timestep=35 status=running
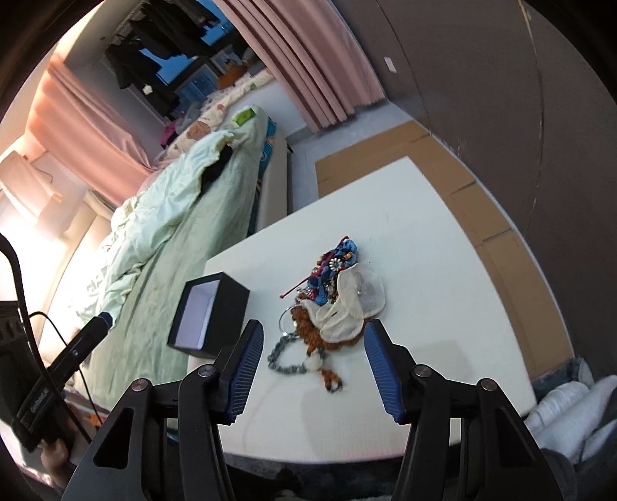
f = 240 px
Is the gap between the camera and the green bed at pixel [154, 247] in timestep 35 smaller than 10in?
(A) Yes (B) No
B
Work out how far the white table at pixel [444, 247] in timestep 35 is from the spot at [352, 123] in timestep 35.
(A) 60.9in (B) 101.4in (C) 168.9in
A
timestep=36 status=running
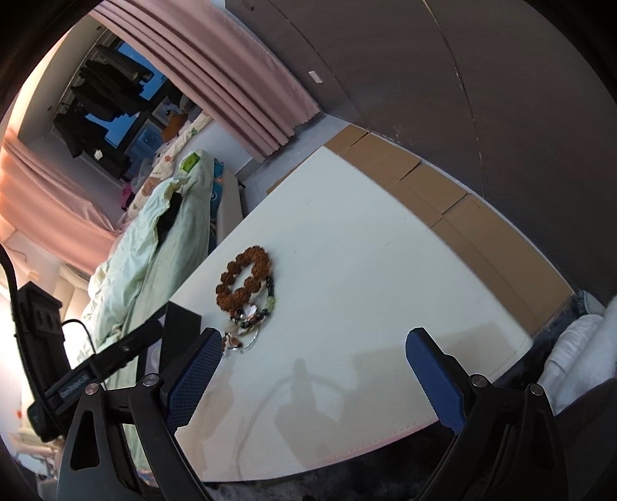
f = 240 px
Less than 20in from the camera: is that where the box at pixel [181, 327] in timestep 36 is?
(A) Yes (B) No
A
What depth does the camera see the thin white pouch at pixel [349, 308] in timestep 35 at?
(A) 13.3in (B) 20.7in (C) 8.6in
C
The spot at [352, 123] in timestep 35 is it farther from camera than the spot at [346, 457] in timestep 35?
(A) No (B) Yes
B
